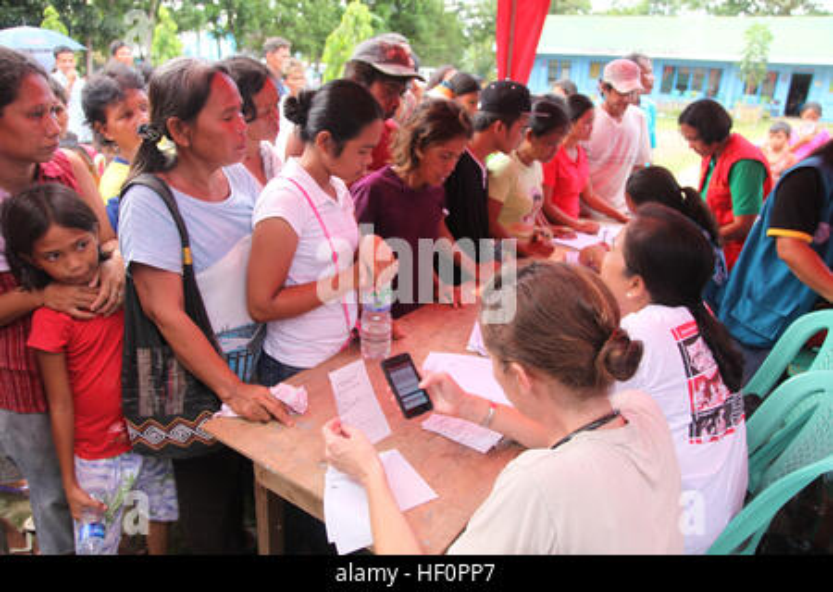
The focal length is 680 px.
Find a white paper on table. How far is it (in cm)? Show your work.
Location: (354, 500)
Edge pixels: (326, 526), (417, 472)
Size in pixels = √((417 - 326)² + (526 - 472)²) = 106 px
Actual size ≈ 19.5 cm
Depth = focal length × actual size / size in pixels = 680 × 19.5 / 106 = 125.1 cm
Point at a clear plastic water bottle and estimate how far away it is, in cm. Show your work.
Location: (376, 324)
Edge pixels: (374, 357), (378, 289)
Size in pixels = √((378 - 374)² + (357 - 289)²) = 68 px
Actual size ≈ 17.9 cm
Depth = focal length × actual size / size in pixels = 680 × 17.9 / 68 = 179.0 cm
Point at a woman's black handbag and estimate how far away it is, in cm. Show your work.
Location: (158, 367)
Edge pixels: (150, 174), (169, 456)
Size in pixels = √((169 - 150)² + (456 - 174)²) = 283 px
Actual size ≈ 61.8 cm
Depth = focal length × actual size / size in pixels = 680 × 61.8 / 283 = 148.5 cm
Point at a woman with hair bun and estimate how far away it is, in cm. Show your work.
Location: (311, 250)
Edge pixels: (285, 550), (334, 80)
Size in pixels = √((334 - 285)² + (550 - 80)²) = 473 px
Actual size ≈ 112.5 cm
Depth = focal length × actual size / size in pixels = 680 × 112.5 / 473 = 161.7 cm
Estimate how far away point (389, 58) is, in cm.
242.8
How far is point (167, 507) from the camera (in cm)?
161.5
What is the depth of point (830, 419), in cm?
148.6
